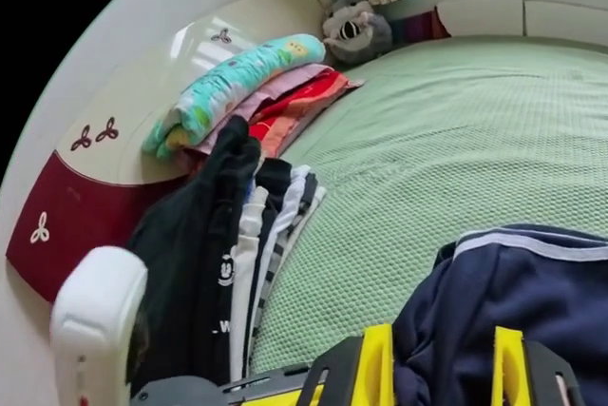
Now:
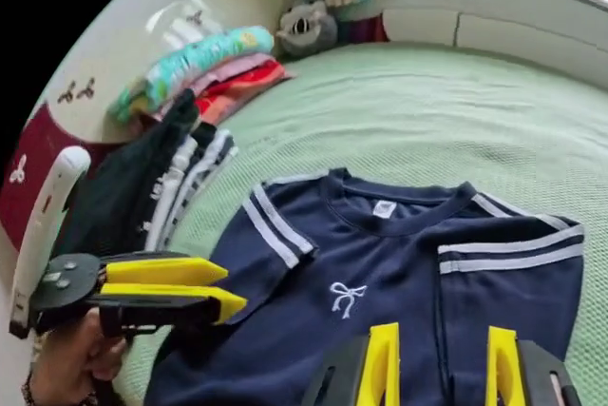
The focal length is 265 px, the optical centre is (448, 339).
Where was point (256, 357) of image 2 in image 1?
out of view
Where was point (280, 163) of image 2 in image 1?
[402, 215]
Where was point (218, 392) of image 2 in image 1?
out of view
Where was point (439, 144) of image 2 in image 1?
out of view
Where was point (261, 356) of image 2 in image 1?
out of view
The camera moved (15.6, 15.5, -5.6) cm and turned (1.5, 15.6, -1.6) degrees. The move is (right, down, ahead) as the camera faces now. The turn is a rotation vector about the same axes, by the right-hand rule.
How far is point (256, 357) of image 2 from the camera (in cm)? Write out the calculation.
Match in image 1: out of view, so can't triangulate
Depth by eye ≈ 23.5 cm
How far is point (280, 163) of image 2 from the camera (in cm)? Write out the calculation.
Match in image 1: (402, 215)
Lens distortion: too large to triangulate
Depth by eye ≈ 35.3 cm
